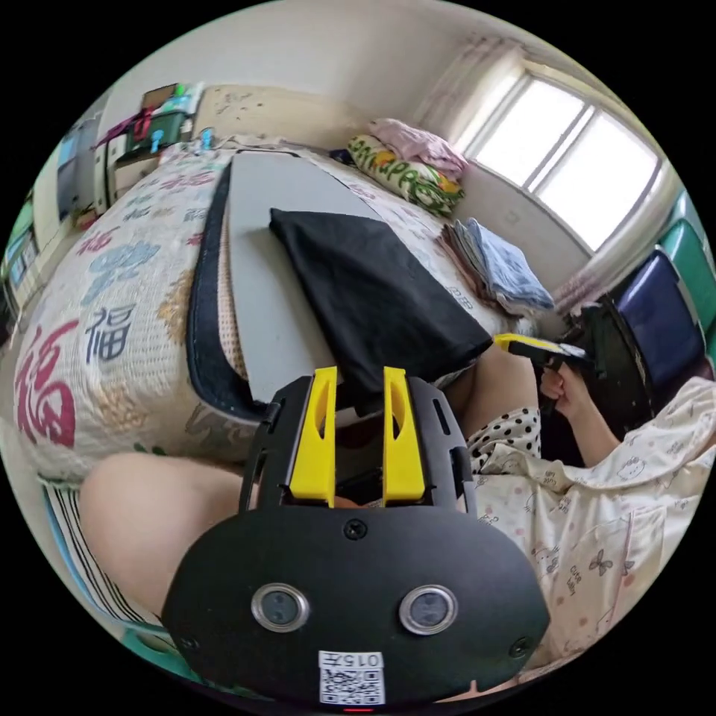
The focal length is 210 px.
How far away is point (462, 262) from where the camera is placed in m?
0.935

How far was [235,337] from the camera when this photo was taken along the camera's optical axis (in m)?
0.295

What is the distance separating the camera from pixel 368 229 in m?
0.555

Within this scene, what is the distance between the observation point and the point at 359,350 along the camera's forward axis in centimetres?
34.7

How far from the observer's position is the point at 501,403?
615 millimetres

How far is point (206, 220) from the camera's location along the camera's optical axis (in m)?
0.417

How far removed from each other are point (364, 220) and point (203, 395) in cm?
64.2

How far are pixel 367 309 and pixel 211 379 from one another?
11.58 inches

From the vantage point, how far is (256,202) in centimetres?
52.9

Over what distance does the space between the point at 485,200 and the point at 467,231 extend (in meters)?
1.380

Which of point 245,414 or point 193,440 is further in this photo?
point 193,440

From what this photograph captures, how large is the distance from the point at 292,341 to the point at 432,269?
705mm

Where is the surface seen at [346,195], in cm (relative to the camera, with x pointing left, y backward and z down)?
(6.6, -85.1, -85.7)

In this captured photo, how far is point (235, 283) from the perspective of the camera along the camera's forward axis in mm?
338

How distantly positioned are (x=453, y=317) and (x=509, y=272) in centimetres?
72.1

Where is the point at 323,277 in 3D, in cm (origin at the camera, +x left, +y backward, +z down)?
(7.2, -39.3, -17.5)

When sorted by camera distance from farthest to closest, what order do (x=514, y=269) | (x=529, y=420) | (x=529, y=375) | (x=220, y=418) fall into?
1. (x=514, y=269)
2. (x=529, y=375)
3. (x=529, y=420)
4. (x=220, y=418)

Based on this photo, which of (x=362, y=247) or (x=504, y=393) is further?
(x=504, y=393)

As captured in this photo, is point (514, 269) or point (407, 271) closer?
point (407, 271)

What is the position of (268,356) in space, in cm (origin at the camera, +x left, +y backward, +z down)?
(13.7, -29.7, -1.5)

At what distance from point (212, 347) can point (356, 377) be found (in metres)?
0.230

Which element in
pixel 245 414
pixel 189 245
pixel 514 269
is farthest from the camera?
pixel 514 269

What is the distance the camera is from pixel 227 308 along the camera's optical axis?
12.37 inches
